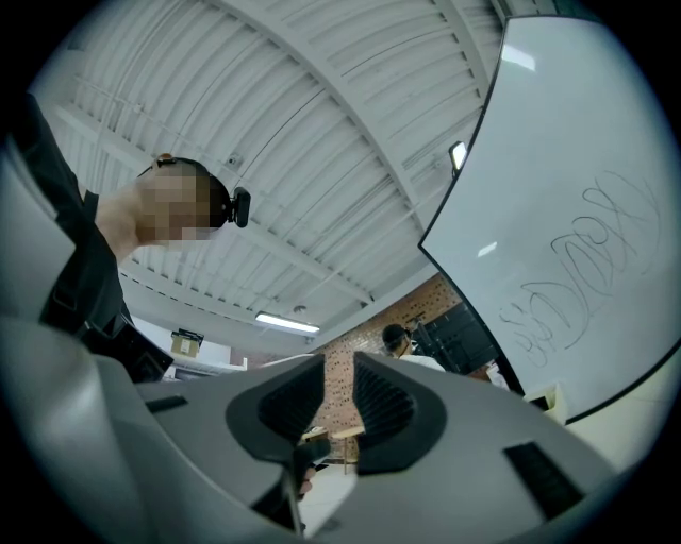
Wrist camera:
closer one? pixel (x=368, y=253) / pixel (x=451, y=260)
1. pixel (x=451, y=260)
2. pixel (x=368, y=253)
1

closer one? pixel (x=301, y=193) / pixel (x=450, y=288)
1. pixel (x=301, y=193)
2. pixel (x=450, y=288)
1

closer one? pixel (x=385, y=278) / pixel (x=218, y=285)
1. pixel (x=218, y=285)
2. pixel (x=385, y=278)
1

Please report the distance between the lens and pixel (x=189, y=313).
1. 205cm
2. 795cm
3. 322cm
4. 506cm
1

